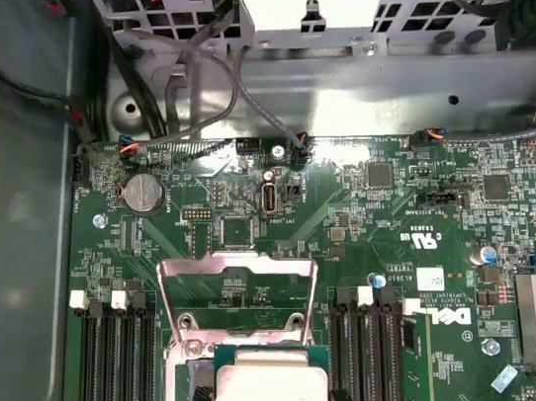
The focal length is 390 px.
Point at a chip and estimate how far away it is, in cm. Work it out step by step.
Position in the image: (495, 184)
Opposite edges: (484, 187), (509, 187)
Apparent size = 509 - 484 = 25 px
Actual size: about 1.3 cm
Distance from the camera = focal length * actual size / apparent size = 390 * 1.3 / 25 = 20.3 cm
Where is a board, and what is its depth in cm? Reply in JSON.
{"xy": [370, 206], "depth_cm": 20.2}
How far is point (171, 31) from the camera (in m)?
0.219
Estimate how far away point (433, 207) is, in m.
0.201
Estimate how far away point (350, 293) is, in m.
0.195
